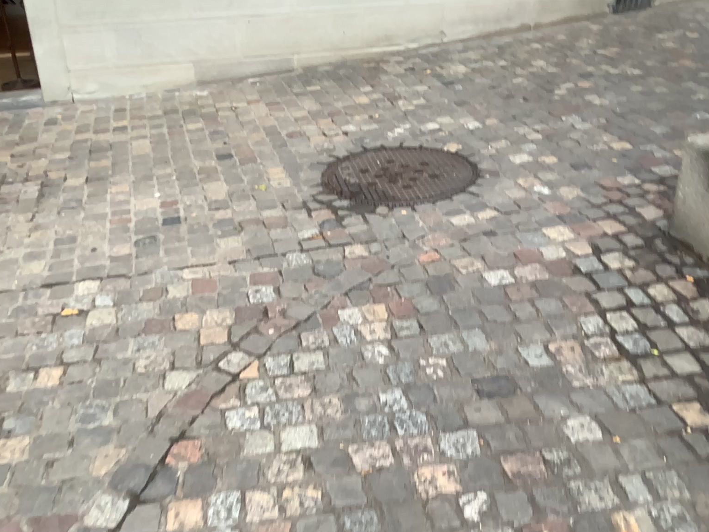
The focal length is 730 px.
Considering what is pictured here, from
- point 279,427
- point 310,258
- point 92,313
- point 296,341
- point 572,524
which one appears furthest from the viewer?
point 310,258

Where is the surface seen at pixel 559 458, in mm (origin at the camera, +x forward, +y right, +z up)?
(1851, 517, -487)

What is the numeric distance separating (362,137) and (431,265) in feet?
4.66

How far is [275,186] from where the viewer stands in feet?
11.1

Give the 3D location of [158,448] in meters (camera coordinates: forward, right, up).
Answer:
(1.90, -0.51, -0.48)

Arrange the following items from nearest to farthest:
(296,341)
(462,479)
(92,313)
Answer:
(462,479) → (296,341) → (92,313)

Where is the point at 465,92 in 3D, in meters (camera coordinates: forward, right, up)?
(4.51, 0.69, 1.07)

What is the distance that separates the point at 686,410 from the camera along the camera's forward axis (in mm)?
2002

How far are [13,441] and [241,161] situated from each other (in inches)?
79.5

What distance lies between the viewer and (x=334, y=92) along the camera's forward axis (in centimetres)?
470

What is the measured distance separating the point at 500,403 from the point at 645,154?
1997 millimetres

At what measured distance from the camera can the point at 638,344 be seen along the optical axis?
7.41ft

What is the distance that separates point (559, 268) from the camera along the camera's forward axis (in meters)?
2.63

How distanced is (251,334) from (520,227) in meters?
1.20

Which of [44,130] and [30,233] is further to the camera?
[44,130]

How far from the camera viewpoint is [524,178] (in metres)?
3.31

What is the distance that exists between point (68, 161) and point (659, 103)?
3193 mm

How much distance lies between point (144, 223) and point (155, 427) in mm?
1289

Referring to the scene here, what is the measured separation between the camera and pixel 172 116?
4.43m

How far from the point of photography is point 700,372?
215 cm

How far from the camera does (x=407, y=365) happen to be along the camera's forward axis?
2.19 m

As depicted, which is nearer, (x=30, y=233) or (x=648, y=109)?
(x=30, y=233)

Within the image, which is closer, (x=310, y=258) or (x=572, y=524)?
(x=572, y=524)
